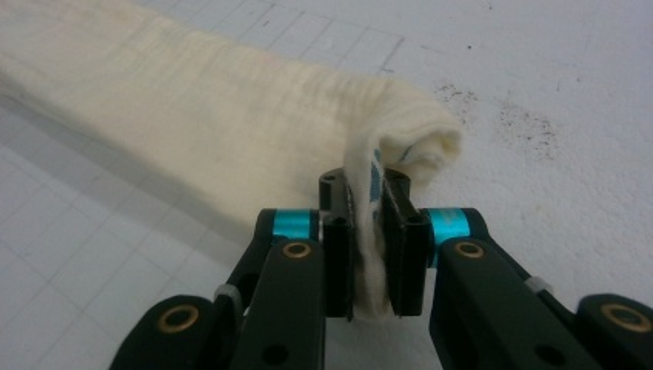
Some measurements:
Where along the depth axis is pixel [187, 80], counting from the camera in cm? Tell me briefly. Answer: About 14.5 cm from the camera.
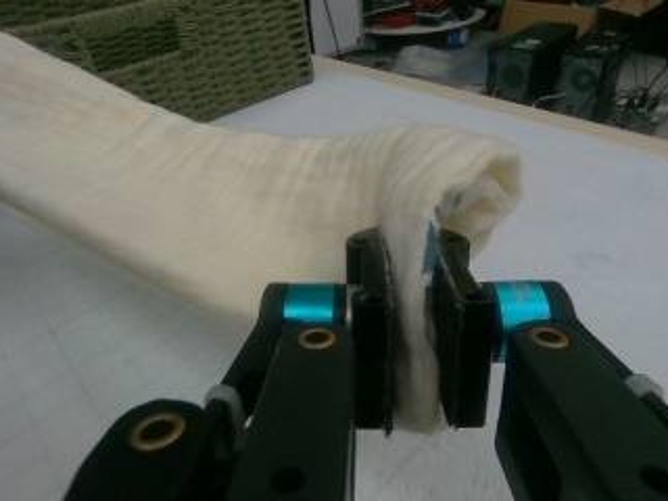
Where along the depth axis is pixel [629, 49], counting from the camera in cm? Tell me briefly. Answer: About 157.4 cm from the camera.
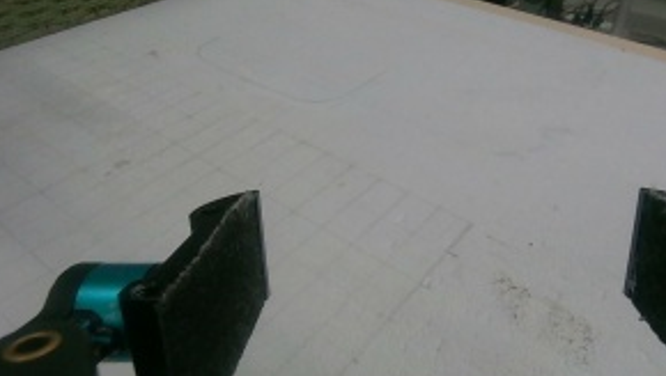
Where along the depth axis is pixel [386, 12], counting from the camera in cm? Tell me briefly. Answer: About 46.6 cm from the camera.
